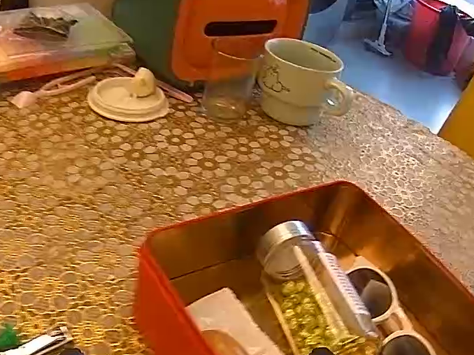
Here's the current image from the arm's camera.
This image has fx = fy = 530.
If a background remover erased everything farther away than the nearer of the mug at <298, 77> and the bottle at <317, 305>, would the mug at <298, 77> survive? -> No.
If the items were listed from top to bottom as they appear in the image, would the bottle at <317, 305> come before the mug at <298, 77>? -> No.
